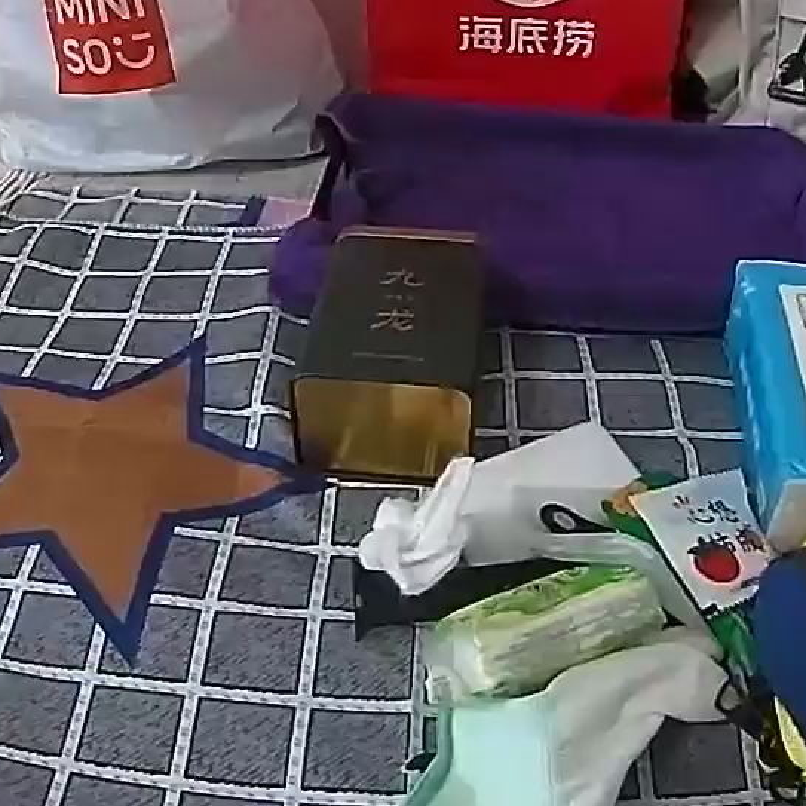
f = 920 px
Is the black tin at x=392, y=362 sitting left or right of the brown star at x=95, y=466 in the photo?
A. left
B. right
B
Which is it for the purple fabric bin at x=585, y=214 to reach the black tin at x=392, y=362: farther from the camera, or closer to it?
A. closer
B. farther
A
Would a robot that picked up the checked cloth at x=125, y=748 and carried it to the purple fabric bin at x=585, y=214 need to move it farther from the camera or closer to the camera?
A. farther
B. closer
A
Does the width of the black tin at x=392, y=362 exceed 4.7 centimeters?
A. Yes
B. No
A
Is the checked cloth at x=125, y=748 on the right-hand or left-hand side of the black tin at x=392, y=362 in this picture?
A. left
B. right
A
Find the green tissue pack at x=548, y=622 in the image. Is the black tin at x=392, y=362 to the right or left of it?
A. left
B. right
A
